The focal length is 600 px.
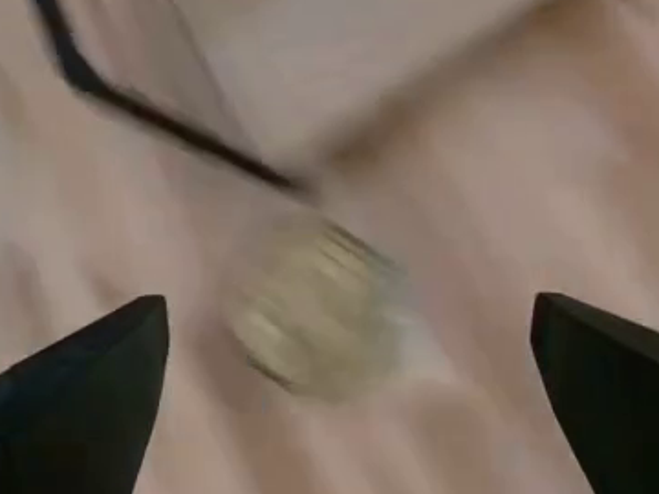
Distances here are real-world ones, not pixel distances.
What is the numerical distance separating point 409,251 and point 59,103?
0.269 m

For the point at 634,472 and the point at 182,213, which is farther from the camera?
the point at 182,213

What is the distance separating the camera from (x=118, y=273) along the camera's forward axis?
37.6 centimetres

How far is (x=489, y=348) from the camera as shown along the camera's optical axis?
30.3 centimetres

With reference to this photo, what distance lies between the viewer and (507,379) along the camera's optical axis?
30.0cm

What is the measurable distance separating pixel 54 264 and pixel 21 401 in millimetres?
359

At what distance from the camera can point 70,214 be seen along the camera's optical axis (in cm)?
39.3

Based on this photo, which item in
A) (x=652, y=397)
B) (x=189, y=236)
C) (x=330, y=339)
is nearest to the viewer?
(x=652, y=397)

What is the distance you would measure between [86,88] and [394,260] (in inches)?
7.33

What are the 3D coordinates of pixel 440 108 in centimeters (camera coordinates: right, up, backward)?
(6.0, 7.5, -32.6)

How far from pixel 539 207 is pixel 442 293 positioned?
65mm

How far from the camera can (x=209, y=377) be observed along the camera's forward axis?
1.142 feet

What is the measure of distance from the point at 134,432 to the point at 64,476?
20mm

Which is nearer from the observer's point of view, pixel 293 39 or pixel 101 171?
pixel 293 39

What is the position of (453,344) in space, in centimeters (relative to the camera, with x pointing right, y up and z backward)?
(6.2, -4.9, -30.9)

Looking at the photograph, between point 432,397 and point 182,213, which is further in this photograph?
point 182,213

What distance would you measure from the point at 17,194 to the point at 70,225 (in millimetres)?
55

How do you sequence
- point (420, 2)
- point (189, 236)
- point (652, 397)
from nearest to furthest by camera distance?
point (652, 397) → point (420, 2) → point (189, 236)

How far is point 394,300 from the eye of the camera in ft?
1.055

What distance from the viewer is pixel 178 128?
0.807ft

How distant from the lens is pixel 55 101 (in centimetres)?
41.0

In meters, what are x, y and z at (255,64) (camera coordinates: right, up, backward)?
(-0.039, 0.097, -0.312)

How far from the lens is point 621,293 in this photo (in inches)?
11.36
